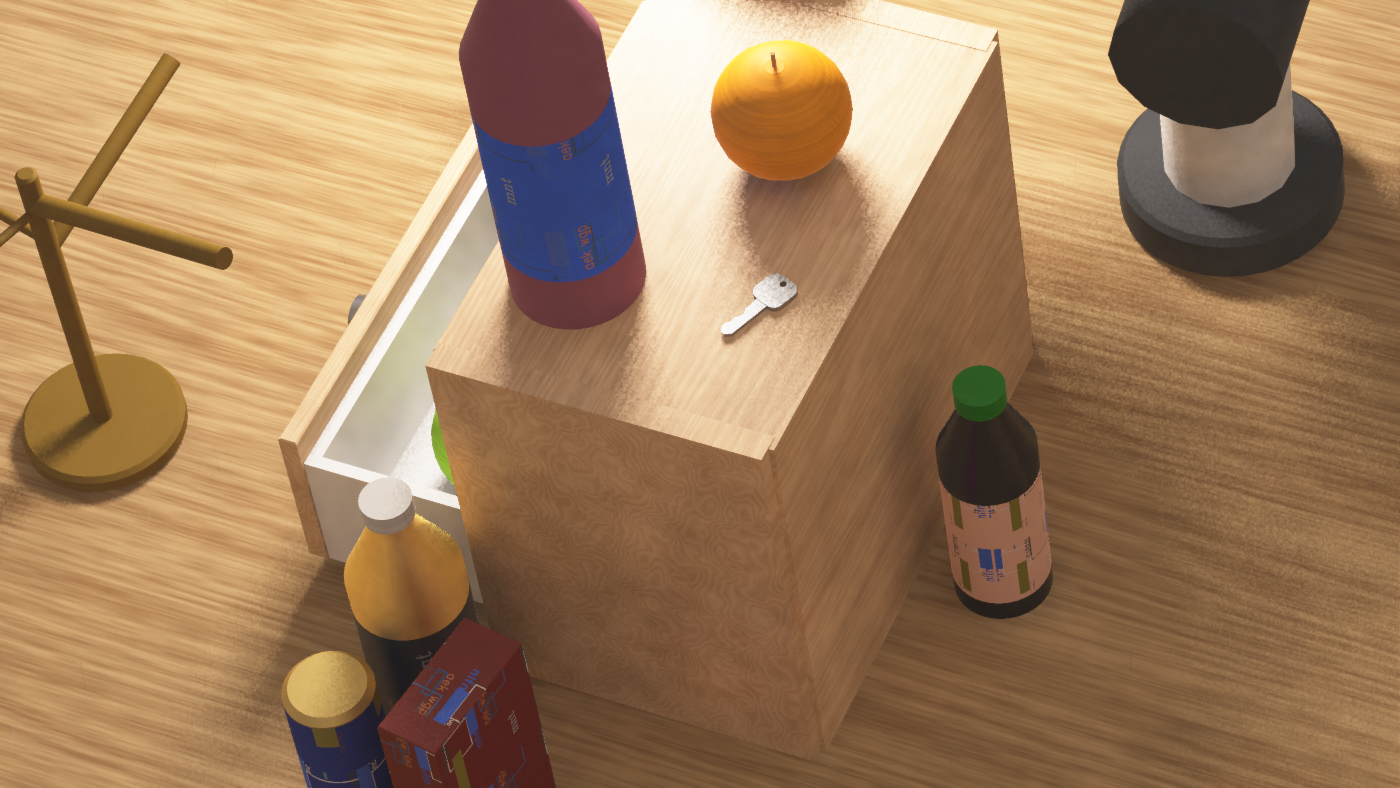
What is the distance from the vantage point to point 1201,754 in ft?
10.44

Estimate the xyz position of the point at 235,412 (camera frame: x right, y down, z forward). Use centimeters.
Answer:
(-28.3, 1.1, 342.8)

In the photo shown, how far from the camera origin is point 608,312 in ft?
10.07

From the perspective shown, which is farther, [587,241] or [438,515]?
[438,515]

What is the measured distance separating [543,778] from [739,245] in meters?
0.32

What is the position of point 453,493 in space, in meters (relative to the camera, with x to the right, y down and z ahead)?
(-0.146, 0.059, 3.341)

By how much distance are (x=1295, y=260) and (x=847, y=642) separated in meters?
0.41

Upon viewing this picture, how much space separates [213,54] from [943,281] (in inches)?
25.30

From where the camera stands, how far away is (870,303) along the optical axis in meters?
3.09

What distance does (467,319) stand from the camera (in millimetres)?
3087

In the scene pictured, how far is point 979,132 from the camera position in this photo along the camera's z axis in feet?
10.44

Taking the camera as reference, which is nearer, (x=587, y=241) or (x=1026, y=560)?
(x=587, y=241)

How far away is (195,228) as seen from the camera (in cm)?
352.8

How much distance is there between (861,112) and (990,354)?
221 mm

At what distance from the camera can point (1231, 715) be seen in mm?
3196

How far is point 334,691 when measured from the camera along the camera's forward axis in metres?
3.11

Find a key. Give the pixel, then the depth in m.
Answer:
[763, 301], 3.066 m
